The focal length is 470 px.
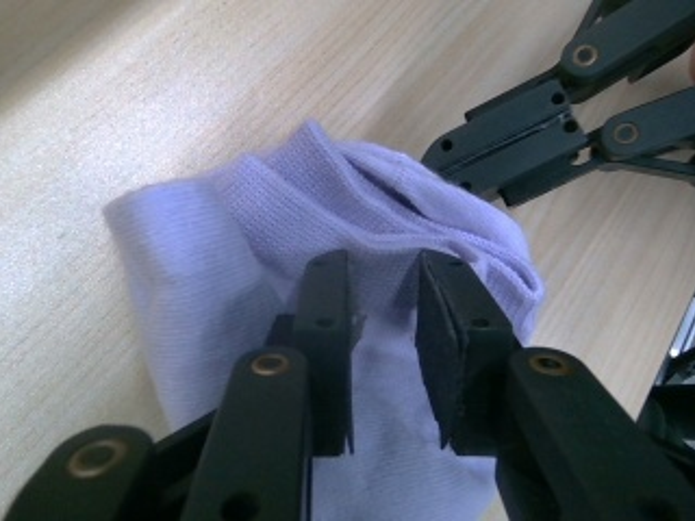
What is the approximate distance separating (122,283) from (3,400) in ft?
0.105

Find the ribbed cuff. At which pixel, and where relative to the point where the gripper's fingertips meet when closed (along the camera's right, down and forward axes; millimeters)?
[357,189], offset (-6, -21, -22)

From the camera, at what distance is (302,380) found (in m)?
0.064

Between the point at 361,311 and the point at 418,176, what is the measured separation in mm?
30

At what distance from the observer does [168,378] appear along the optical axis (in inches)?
3.22

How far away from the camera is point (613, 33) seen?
0.105 metres

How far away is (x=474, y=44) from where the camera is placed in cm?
15.4

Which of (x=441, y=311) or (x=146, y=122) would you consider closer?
(x=441, y=311)

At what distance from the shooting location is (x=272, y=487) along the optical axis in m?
0.049

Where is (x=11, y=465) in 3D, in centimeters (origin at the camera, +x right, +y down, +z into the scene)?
(-6.8, 4.1, 9.3)

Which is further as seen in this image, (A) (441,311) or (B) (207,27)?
(B) (207,27)

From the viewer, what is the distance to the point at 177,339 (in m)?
0.079

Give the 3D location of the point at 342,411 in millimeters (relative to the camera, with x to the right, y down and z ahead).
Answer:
(-1, 23, 73)

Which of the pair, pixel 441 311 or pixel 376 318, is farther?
pixel 376 318

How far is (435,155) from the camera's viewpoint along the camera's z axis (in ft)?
0.382

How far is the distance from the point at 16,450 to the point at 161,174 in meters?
0.065

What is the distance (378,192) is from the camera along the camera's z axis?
9.3 cm

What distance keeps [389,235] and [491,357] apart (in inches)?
1.27
